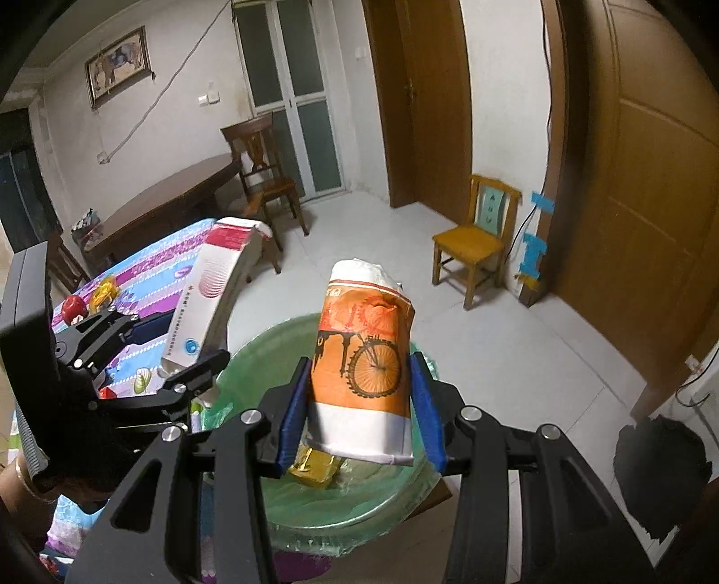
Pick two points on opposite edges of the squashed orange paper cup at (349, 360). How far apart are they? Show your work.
Physical size ≈ 4.0 cm
Endpoints: (313, 360), (408, 362)
Size in pixels = √((408 - 313)² + (362 - 360)²) = 95 px
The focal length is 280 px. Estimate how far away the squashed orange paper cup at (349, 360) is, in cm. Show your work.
Distance from the camera = focal length · physical size / size in pixels = 280 · 4.0 / 95 = 11.8 cm
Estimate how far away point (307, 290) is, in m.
1.51
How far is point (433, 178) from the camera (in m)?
1.81
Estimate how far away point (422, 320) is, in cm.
123.1
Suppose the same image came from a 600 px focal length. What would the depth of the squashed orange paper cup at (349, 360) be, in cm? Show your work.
Distance from the camera = focal length · physical size / size in pixels = 600 · 4.0 / 95 = 25.3 cm
